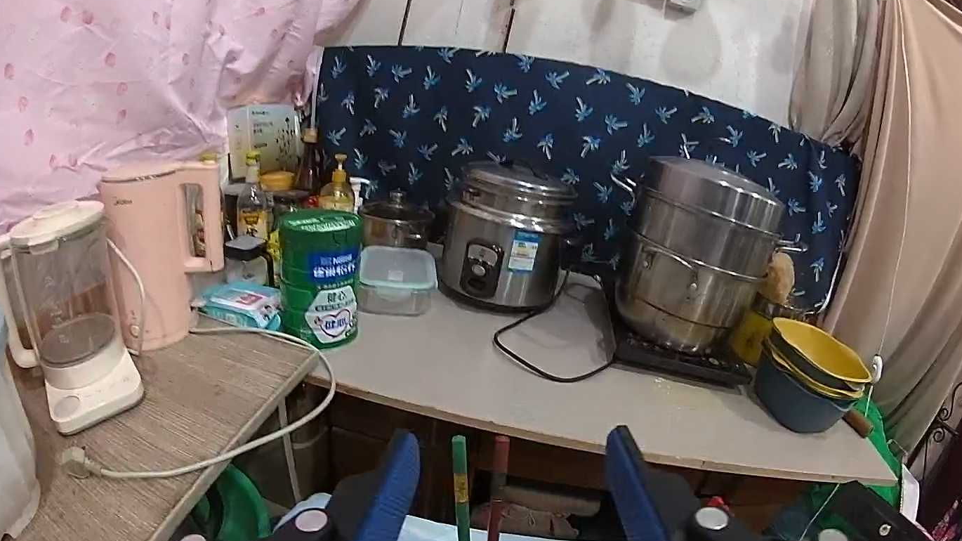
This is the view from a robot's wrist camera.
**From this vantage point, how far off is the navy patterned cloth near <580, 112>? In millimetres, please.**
900 mm from the camera.

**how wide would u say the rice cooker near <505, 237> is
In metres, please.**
My estimate is 0.224 m.

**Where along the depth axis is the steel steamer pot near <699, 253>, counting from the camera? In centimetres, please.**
The steel steamer pot near <699, 253> sits about 65.2 cm away.

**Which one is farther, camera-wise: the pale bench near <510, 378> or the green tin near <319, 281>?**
The pale bench is more distant.

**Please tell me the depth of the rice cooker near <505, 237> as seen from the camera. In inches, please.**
It's about 29.6 in away.

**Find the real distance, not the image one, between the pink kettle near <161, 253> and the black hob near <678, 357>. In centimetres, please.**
Close to 82.5 cm.

